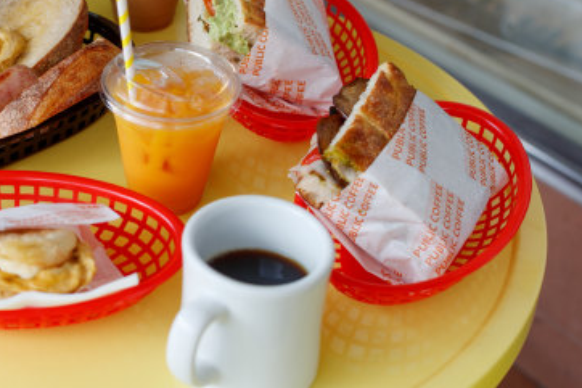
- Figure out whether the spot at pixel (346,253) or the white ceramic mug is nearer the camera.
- Closer: the white ceramic mug
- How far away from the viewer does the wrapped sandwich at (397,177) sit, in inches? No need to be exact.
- The camera is 36 inches from the wrapped sandwich at (397,177).
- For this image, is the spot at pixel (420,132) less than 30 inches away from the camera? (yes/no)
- No.
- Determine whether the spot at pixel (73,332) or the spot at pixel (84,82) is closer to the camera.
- The spot at pixel (73,332) is nearer the lens.
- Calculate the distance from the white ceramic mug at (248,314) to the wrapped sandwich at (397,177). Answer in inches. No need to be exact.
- Looks like 6 inches.
